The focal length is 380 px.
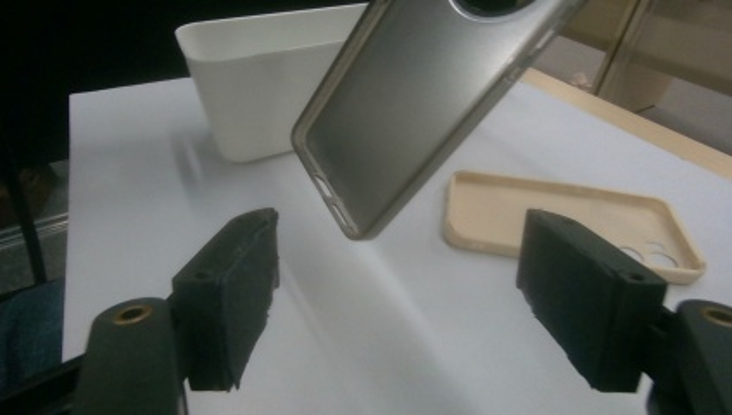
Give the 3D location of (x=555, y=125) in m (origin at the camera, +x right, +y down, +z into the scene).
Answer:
(0.199, -0.086, 0.392)

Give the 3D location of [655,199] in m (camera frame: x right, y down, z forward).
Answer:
(0.226, -0.006, 0.290)

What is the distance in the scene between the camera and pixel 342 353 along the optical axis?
0.666 ft

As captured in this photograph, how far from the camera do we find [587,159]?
346 millimetres

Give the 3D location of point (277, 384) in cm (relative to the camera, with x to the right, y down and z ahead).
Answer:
(-4.5, 9.0, 19.0)

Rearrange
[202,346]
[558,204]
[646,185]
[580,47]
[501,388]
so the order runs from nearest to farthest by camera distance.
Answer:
[202,346] < [501,388] < [558,204] < [646,185] < [580,47]

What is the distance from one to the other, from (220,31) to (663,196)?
0.409m

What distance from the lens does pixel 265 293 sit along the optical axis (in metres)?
0.088

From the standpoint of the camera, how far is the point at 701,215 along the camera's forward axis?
0.290 metres

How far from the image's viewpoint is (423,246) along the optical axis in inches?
10.33

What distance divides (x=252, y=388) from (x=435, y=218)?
16.7 cm

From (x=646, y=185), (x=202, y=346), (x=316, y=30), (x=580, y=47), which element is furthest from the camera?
(x=580, y=47)

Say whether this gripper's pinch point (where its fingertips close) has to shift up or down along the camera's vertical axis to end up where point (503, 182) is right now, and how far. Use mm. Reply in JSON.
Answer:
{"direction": "up", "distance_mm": 27}

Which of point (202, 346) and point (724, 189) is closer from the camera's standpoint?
point (202, 346)

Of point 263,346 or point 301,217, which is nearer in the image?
point 263,346

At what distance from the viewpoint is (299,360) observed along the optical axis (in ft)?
0.656

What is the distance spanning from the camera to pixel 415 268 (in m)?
0.247

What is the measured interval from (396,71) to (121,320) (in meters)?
0.149

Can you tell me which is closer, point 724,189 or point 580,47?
point 724,189

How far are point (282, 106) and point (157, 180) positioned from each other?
0.392 ft

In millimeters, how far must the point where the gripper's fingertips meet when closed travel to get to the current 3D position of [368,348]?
117

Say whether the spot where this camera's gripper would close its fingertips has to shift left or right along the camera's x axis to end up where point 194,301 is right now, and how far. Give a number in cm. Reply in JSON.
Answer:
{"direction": "left", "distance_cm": 3.9}

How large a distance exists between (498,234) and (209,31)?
0.993ft

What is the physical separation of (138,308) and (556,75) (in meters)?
2.517

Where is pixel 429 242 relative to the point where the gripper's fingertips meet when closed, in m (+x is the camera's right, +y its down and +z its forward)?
(0.036, 0.018, 0.153)

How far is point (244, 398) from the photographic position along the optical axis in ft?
0.607

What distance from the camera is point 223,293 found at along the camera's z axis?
6.6cm
